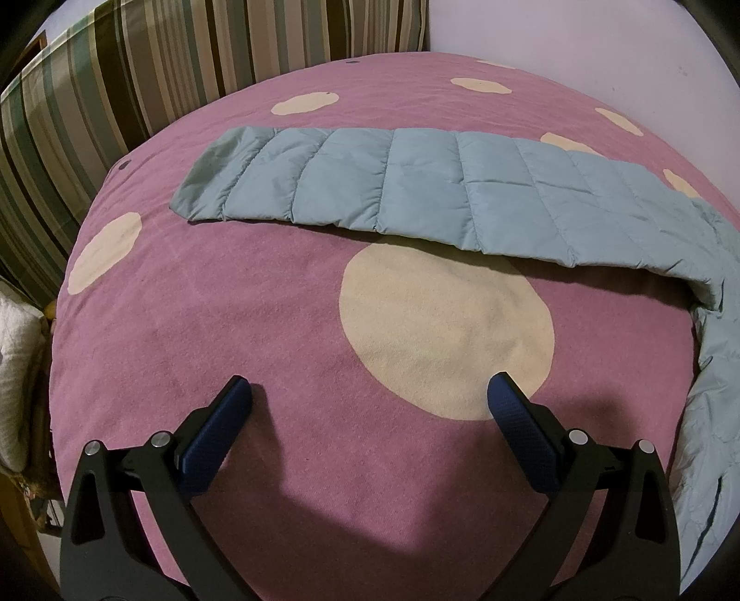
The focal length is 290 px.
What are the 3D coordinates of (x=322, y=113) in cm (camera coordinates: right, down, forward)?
(-5.7, -23.3, 29.6)

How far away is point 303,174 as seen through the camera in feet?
0.578

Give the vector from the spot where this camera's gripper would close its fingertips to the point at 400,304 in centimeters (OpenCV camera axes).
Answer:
(1.5, -3.4, 0.3)

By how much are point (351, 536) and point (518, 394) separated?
0.259 ft

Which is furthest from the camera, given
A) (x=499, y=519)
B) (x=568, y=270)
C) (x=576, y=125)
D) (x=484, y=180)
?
(x=576, y=125)

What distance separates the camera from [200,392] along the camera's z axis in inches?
4.33

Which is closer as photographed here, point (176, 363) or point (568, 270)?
point (176, 363)

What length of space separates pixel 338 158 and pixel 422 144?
0.067 m

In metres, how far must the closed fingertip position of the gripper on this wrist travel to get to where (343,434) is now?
0.034

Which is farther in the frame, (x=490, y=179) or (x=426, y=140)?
(x=426, y=140)

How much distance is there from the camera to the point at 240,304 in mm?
136

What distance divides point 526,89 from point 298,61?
1.857ft

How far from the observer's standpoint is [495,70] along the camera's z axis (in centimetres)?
46.7

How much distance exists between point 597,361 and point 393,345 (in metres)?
0.105

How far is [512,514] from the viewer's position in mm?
76

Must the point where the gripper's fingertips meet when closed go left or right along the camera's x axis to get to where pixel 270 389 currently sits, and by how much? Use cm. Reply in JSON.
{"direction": "left", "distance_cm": 4.1}

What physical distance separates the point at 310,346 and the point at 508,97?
1.546 feet

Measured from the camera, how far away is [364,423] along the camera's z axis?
104 millimetres

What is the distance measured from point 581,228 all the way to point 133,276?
29.9 centimetres

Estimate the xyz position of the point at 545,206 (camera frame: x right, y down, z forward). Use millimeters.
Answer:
(112, -60, 150)

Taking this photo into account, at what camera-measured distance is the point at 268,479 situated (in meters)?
0.091

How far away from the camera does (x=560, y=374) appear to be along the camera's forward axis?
107 millimetres

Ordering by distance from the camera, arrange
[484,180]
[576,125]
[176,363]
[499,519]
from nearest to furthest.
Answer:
[499,519]
[176,363]
[484,180]
[576,125]

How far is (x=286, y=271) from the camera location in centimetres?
14.7

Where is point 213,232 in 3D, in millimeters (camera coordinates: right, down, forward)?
(-103, -47, 168)

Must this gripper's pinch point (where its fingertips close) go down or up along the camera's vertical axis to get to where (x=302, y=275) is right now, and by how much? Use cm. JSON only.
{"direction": "up", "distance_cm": 4.9}
